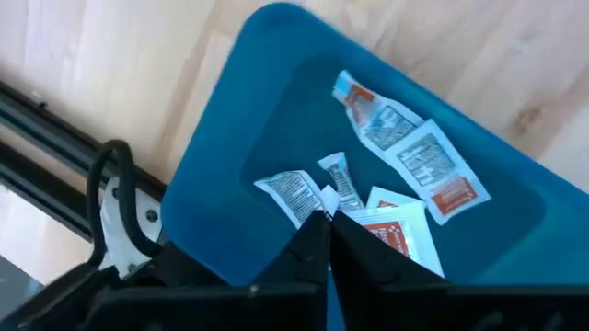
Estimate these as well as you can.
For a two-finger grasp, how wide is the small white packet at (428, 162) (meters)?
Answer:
0.030 meters
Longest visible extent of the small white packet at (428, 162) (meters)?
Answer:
0.053 meters
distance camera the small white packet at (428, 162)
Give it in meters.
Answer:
0.162 meters
